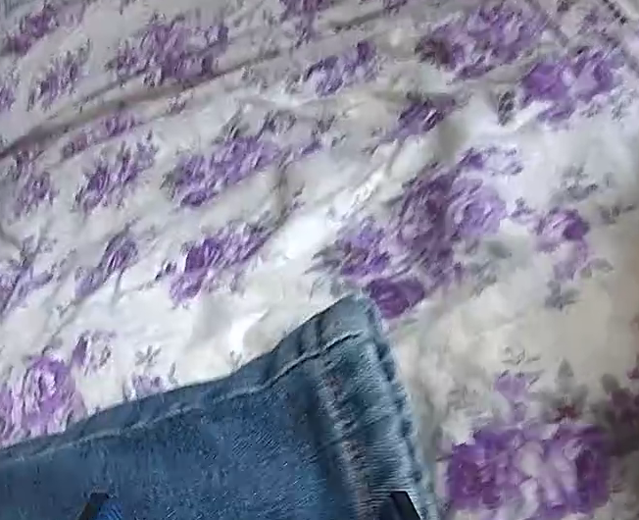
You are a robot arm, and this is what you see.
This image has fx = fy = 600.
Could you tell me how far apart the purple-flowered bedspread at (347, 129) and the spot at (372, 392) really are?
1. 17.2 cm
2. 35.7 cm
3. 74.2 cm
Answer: 1.
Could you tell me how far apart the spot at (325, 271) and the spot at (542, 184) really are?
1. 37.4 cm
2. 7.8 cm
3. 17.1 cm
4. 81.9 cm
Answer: 2.
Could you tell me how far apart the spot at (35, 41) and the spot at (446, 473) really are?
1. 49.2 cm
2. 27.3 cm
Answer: 1.
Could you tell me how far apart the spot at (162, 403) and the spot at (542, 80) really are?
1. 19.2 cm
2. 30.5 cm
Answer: 1.
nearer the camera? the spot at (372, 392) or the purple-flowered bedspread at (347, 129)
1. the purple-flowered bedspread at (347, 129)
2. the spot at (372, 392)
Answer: 2.
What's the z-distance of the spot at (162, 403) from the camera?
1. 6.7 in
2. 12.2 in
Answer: 1.
